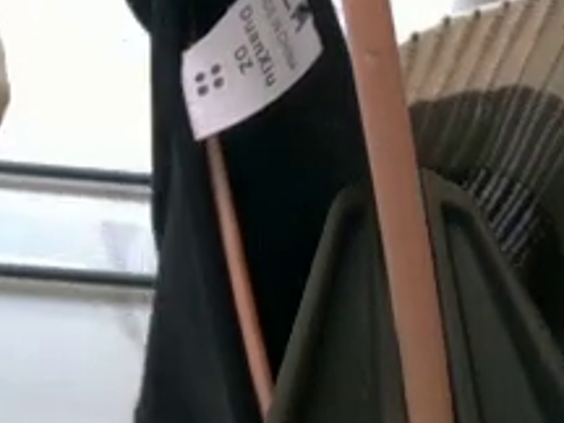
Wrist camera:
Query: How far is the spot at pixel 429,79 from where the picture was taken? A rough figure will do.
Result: About 37 in.
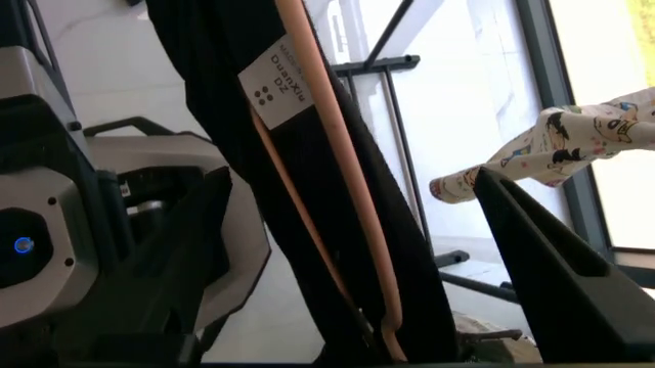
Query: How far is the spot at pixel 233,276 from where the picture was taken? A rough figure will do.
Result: About 31 in.
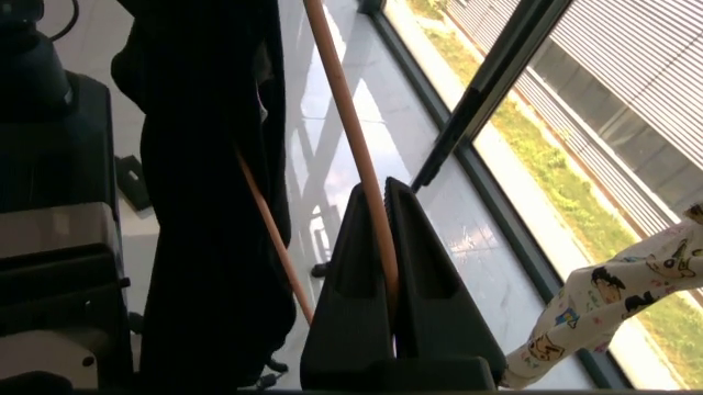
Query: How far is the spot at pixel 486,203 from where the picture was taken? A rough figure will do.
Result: About 50 in.
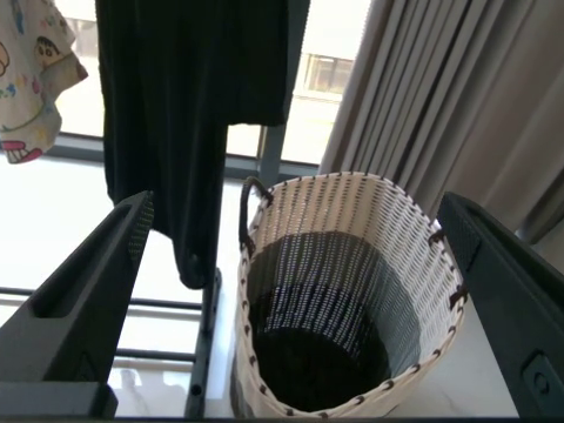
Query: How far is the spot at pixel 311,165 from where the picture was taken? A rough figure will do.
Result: About 64 in.
